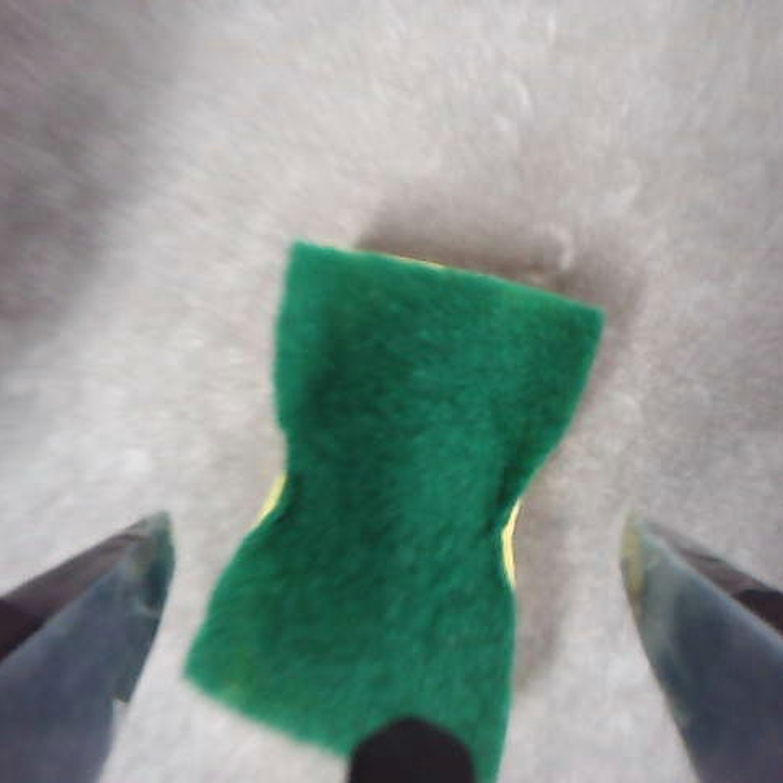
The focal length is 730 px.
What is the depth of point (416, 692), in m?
0.145
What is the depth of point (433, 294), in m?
0.149
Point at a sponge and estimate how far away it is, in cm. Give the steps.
Location: (428, 382)
Edges: (334, 750), (448, 269)
Size in pixels = sqrt((448 - 334)**2 + (750 - 269)**2) = 494 px
Actual size ~ 10.0 cm
Distance = focal length * actual size / size in pixels = 730 * 10.0 / 494 = 14.8 cm
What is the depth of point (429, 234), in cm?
18.4
